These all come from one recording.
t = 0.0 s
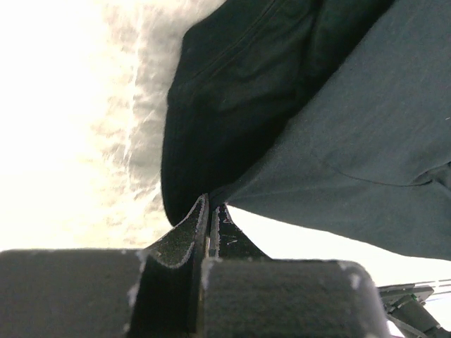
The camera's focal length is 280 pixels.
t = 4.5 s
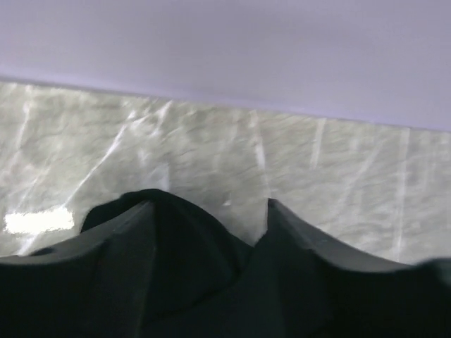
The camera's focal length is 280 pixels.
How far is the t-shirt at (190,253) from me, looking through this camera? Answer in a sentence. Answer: The t-shirt at (190,253) lies at roughly 23.2 cm from the camera.
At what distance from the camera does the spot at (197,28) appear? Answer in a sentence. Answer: In this image, the depth of the spot at (197,28) is roughly 26.6 cm.
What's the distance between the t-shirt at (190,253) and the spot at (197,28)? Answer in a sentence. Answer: Measured point to point, the t-shirt at (190,253) and the spot at (197,28) are 21.1 cm apart.
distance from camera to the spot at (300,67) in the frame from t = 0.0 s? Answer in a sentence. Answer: The camera depth at the spot at (300,67) in the frame from t = 0.0 s is 17.4 cm.
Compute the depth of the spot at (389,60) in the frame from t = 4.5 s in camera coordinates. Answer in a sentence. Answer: The depth of the spot at (389,60) in the frame from t = 4.5 s is 35.8 cm.
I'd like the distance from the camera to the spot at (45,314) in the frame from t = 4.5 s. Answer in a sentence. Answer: Measured from the camera, the spot at (45,314) in the frame from t = 4.5 s is 6.0 cm away.
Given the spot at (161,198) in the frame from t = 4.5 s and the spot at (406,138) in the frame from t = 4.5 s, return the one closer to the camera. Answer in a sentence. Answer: Of the spot at (161,198) in the frame from t = 4.5 s and the spot at (406,138) in the frame from t = 4.5 s, the one in front from the camera's view is the spot at (161,198) in the frame from t = 4.5 s.
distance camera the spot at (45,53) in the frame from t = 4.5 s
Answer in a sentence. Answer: The camera depth at the spot at (45,53) in the frame from t = 4.5 s is 21.3 cm.
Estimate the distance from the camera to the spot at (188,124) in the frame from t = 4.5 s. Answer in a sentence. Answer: The picture puts the spot at (188,124) in the frame from t = 4.5 s at a depth of 25.3 cm.
